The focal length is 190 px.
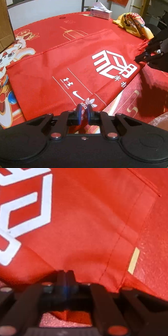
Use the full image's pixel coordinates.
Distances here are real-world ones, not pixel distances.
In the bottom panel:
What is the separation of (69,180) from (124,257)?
9.2 centimetres

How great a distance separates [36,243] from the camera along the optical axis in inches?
5.38

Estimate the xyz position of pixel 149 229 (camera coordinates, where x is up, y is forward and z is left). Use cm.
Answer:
(2.7, 22.7, -8.4)

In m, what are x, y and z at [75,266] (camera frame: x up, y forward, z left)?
(-0.011, 0.142, 0.007)

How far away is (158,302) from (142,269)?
5.01 inches

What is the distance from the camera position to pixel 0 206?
0.126 m

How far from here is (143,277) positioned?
199 millimetres

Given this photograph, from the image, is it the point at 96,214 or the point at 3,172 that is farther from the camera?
the point at 96,214

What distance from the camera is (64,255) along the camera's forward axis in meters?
0.143

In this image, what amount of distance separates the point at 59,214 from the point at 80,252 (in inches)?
1.43

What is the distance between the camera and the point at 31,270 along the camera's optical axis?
0.385 feet

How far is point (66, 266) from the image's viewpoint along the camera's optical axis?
140 millimetres

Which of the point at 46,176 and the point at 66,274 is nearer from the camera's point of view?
the point at 66,274

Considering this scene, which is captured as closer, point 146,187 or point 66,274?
point 66,274

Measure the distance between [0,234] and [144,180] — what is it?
21.5 centimetres

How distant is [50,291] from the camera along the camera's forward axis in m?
0.097

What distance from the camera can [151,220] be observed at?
234 mm

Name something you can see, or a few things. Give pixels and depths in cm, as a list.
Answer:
- white cube logo (0, 202): 12.7 cm
